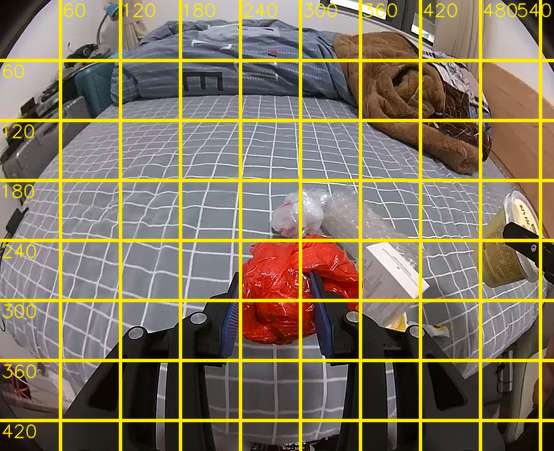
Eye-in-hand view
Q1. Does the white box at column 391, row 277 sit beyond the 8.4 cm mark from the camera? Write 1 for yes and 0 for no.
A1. 1

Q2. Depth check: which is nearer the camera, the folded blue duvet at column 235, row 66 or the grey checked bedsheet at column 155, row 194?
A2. Going with the grey checked bedsheet.

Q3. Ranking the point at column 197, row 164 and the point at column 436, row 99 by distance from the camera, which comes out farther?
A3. The point at column 436, row 99 is further.

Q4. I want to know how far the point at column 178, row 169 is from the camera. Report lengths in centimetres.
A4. Roughly 35.7 cm.

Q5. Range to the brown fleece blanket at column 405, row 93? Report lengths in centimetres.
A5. Looks like 51.9 cm.

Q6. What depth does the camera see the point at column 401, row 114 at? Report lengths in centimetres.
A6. Somewhere near 53.3 cm.

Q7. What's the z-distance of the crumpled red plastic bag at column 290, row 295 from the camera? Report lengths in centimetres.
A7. 9.7 cm or so.

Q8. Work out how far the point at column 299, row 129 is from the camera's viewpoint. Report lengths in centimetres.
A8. I'd say 50.8 cm.

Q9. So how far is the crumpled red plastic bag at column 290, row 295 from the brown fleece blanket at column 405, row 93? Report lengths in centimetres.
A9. About 77.9 cm, straight-line.

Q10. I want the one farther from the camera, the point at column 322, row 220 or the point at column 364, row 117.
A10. The point at column 364, row 117, it's more distant.

